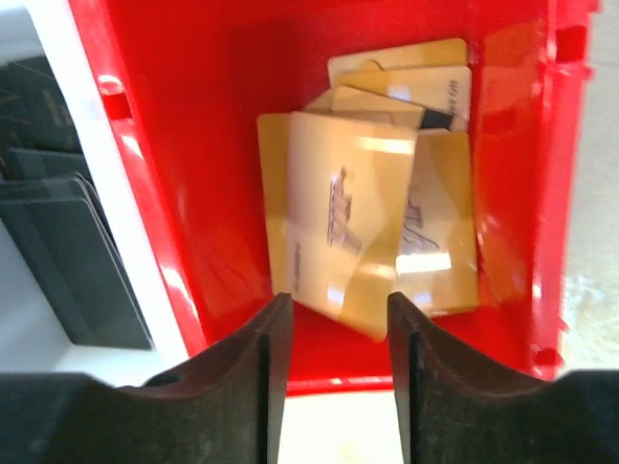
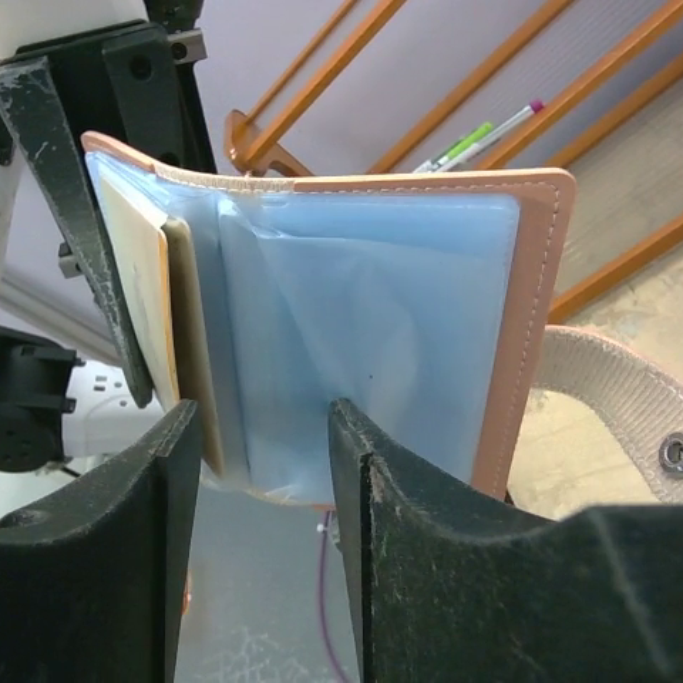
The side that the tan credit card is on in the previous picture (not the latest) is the right.
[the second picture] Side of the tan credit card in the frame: left.
